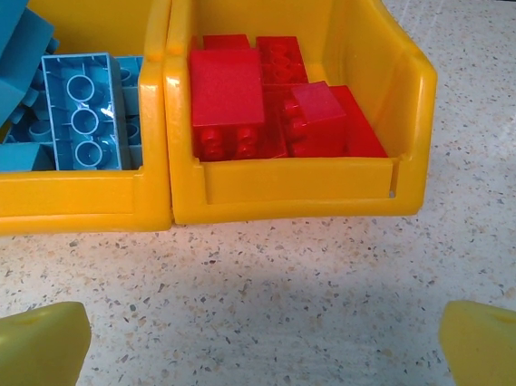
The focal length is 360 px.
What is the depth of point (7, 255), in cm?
18.2
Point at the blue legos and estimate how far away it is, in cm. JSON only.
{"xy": [57, 103], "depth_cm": 17.7}
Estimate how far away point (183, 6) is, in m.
0.18
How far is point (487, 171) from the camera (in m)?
0.23
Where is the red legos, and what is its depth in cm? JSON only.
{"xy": [271, 94], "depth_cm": 19.1}
